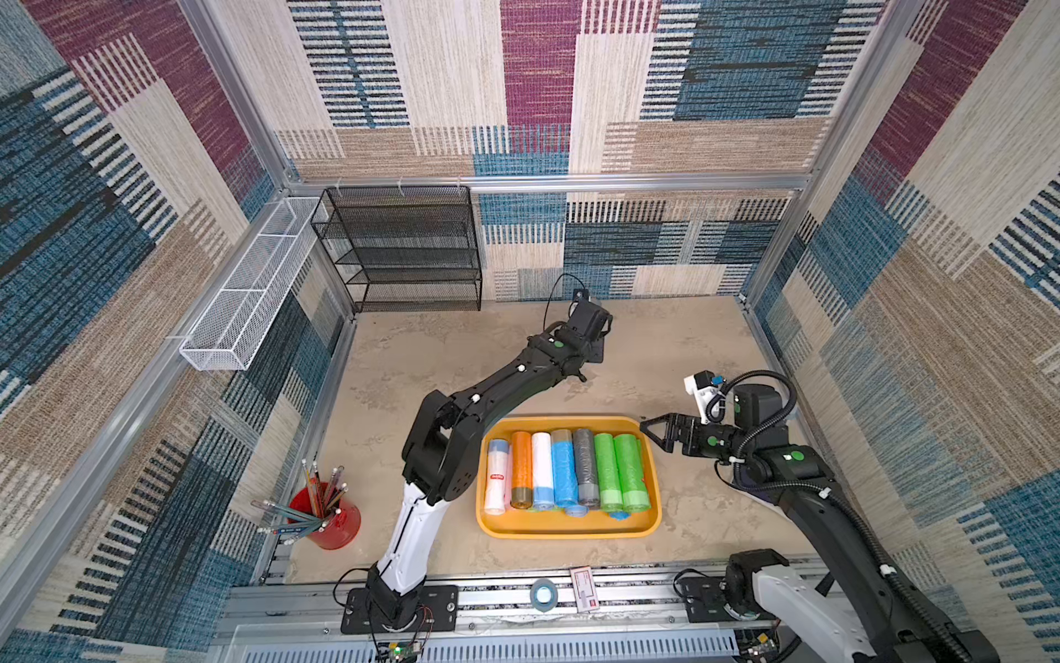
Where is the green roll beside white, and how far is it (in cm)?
(610, 488), 81.1 cm
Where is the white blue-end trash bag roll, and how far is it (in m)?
(542, 450), 0.861 m
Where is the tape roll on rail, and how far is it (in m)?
(544, 606), 0.745 m
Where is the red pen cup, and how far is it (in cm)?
(318, 510), 79.0 cm
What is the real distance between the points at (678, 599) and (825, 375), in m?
0.60
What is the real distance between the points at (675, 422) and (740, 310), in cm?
68.8
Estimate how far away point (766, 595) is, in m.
0.62
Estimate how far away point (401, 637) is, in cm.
72.4
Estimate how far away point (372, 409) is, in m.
1.01
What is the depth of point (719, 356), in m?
1.11
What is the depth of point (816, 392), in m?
1.00
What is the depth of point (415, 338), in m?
1.16
